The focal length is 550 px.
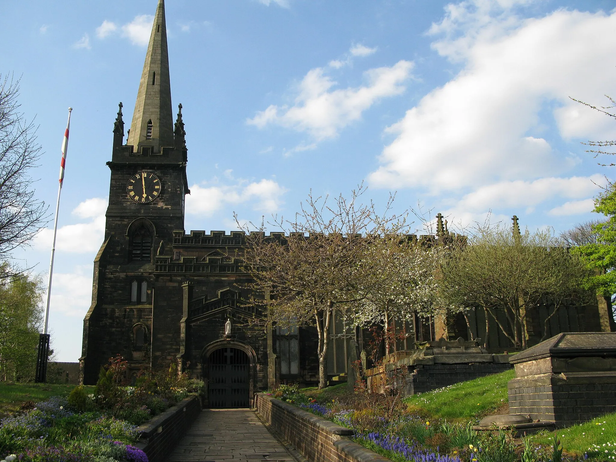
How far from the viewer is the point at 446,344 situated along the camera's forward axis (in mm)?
15570

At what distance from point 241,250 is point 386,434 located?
1149 inches

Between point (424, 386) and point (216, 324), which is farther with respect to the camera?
point (216, 324)

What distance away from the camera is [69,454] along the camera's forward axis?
631cm

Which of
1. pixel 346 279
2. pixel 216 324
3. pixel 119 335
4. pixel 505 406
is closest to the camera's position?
pixel 505 406

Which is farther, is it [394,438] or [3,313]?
[3,313]

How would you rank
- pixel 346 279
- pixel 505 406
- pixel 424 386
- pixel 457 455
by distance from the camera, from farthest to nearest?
1. pixel 346 279
2. pixel 424 386
3. pixel 505 406
4. pixel 457 455

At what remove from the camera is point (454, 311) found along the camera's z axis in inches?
1139

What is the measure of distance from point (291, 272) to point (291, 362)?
11.1m

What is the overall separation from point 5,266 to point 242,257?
11960mm

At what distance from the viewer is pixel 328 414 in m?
12.4

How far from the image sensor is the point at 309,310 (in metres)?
23.9

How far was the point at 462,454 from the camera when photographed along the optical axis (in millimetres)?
6559

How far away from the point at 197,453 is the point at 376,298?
1224 cm

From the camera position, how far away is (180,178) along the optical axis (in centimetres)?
4116

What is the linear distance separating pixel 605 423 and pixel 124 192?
3818 centimetres

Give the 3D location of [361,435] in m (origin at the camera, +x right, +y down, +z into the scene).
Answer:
(0.88, 3.32, 8.88)

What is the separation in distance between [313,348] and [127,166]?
20.6 m

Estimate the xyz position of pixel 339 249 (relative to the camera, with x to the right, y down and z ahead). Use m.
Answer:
(1.22, 0.73, 21.27)

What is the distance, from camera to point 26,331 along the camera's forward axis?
126 feet

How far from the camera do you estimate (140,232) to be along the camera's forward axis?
3969 cm

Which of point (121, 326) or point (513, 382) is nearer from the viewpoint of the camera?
point (513, 382)

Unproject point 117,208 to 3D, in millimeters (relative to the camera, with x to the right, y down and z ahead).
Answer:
(-13940, -1661, 40000)
